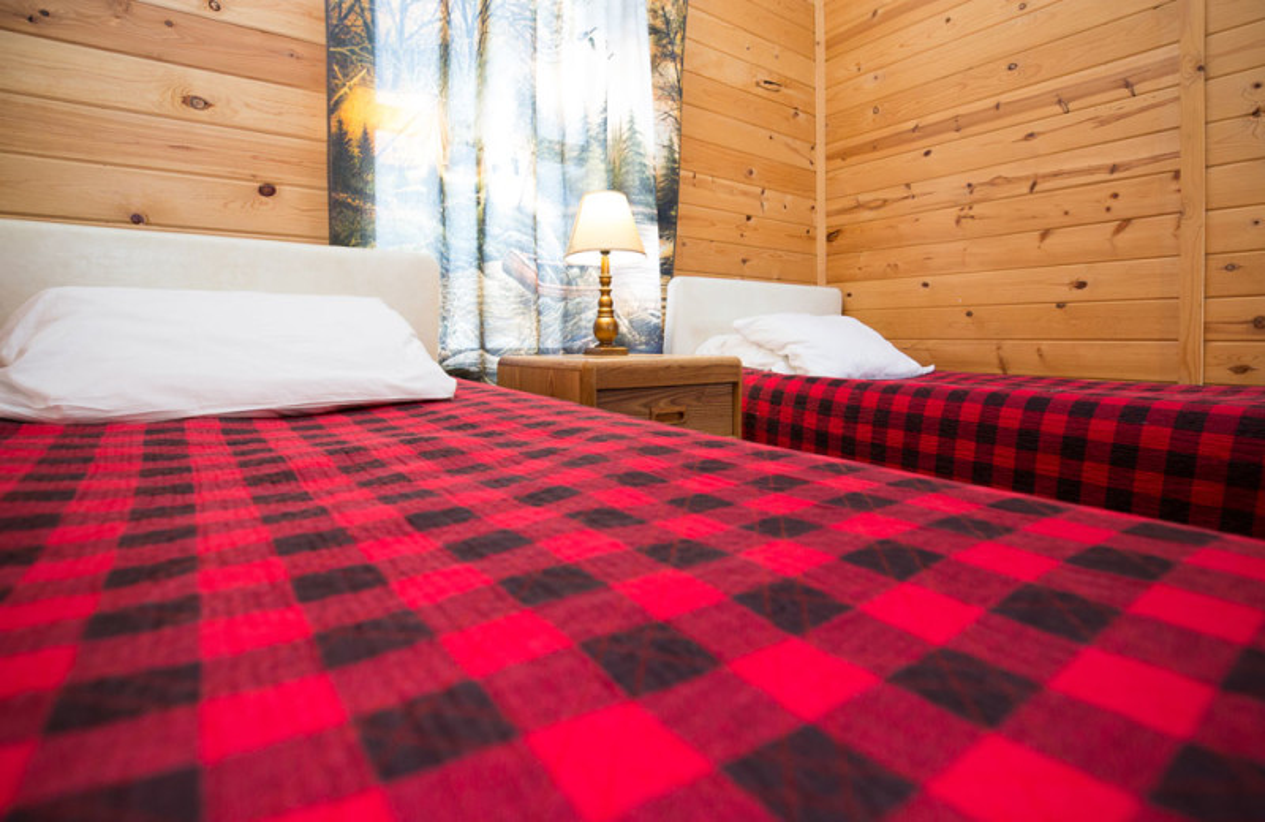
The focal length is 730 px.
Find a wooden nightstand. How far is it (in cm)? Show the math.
Position in the image: (639, 386)
Opposite edges: (497, 370), (740, 399)
Size in pixels = √((740 - 497)² + (399 - 370)²) = 245 px
Actual size ≈ 67.3 cm
Distance = focal length · actual size / size in pixels = 730 · 67.3 / 245 = 200.5 cm
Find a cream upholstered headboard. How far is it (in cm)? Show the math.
Position in the image: (732, 304)
Opposite edges: (664, 318), (838, 291)
Size in pixels = √((838 - 664)² + (318 - 291)²) = 176 px
Actual size ≈ 62.6 cm
Distance = focal length · actual size / size in pixels = 730 · 62.6 / 176 = 259.6 cm
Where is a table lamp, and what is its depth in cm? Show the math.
Position in the image: (604, 239)
Opposite edges: (603, 192), (604, 353)
Size in pixels = √((604 - 603)² + (353 - 192)²) = 161 px
Actual size ≈ 47.8 cm
Distance = focal length · actual size / size in pixels = 730 · 47.8 / 161 = 216.7 cm
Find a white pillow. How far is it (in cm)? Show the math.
Position in the image: (829, 346)
Opposite edges: (734, 323), (932, 370)
Size in pixels = √((932 - 734)² + (370 - 323)²) = 204 px
Actual size ≈ 61.9 cm
Distance = focal length · actual size / size in pixels = 730 · 61.9 / 204 = 221.5 cm
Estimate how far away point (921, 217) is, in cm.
280.6
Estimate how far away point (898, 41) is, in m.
2.838
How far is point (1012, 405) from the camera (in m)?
1.629
